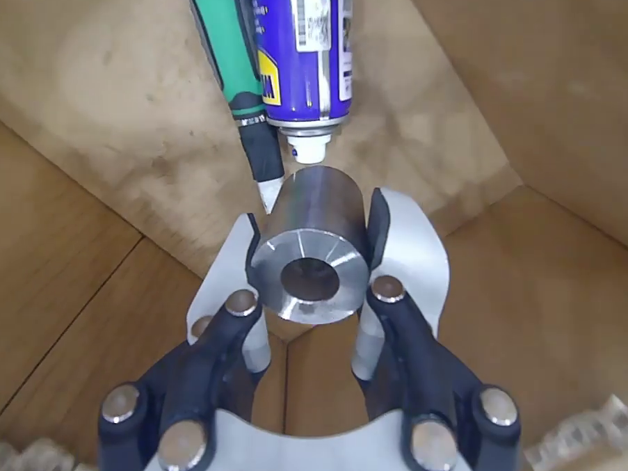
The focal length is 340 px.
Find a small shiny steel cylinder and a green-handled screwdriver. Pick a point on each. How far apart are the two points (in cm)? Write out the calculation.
Small shiny steel cylinder: at (312, 260), depth ≈ 10.4 cm
Green-handled screwdriver: at (222, 37), depth ≈ 15.9 cm
Gap across the image ≈ 10.6 cm
Depth gap = 15.9 − 10.4 = 5.5 cm
Total distance = √(gap across the image² + depth gap²) = √(10.6² + 5.5²) = 11.9 cm
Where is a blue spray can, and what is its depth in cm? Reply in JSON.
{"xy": [304, 24], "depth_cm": 14.2}
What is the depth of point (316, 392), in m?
0.226
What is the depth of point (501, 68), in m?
0.144
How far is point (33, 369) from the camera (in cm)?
13.7
